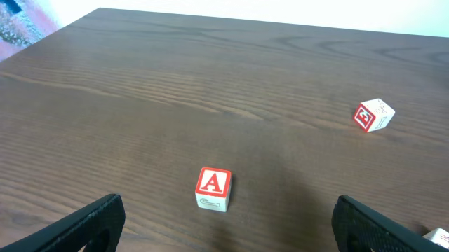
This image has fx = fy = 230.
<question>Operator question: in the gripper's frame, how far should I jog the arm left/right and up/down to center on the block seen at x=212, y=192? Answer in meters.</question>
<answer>It's 0.012 meters to the left and 0.076 meters down.</answer>
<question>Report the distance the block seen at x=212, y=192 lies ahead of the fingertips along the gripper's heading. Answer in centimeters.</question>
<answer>I'd say 9.3 centimeters.</answer>
